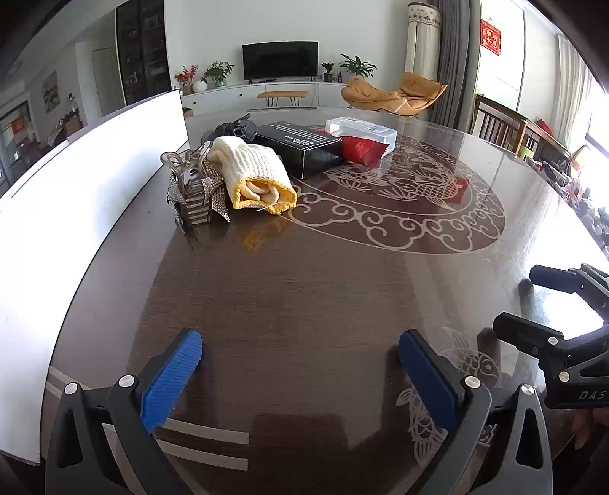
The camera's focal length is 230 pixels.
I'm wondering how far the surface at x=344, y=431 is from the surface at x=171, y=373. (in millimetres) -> 78
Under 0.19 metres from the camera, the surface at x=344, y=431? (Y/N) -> Y
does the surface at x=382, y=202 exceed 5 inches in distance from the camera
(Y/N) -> Y
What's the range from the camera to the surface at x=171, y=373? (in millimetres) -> 77
